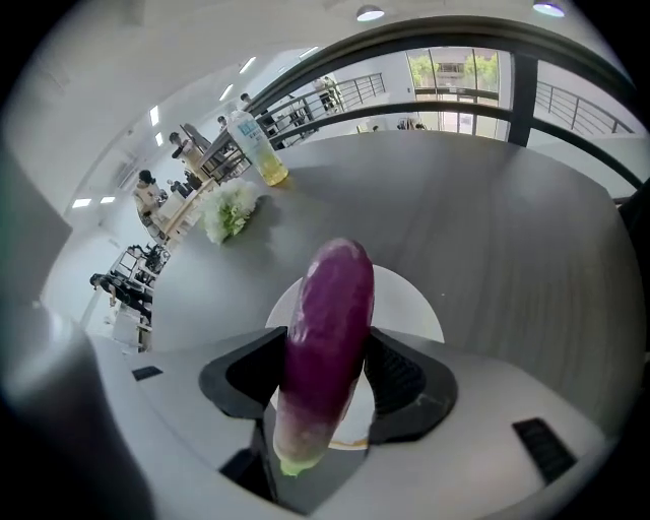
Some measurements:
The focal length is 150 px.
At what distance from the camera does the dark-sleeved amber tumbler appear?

No dark-sleeved amber tumbler in view, so I can't say.

Depth-wise, pixel column 396, row 221 or pixel column 327, row 221: which comes first?

That's pixel column 396, row 221.

Is the round plate nearer than 30 cm to the camera or not?

yes

